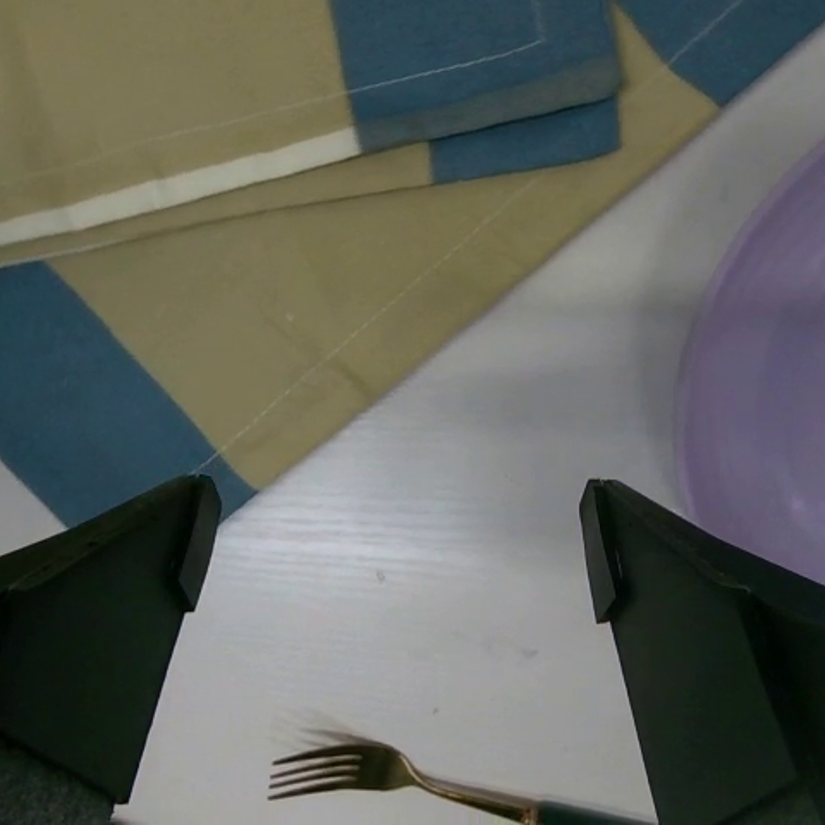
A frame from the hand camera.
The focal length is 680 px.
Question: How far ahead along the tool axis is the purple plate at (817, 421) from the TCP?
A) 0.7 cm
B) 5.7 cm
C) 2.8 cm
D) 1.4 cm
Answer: B

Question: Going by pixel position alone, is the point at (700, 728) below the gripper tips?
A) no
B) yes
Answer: B

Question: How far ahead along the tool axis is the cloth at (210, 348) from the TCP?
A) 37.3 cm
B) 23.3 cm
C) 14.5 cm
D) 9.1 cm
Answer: D

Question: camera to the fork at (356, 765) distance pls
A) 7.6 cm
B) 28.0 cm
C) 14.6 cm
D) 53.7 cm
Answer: B

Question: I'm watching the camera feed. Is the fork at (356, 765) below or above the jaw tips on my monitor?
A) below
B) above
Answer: A

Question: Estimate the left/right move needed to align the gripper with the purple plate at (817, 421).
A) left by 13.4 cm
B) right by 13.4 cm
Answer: B

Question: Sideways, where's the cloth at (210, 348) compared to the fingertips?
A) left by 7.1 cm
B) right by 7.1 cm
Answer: A

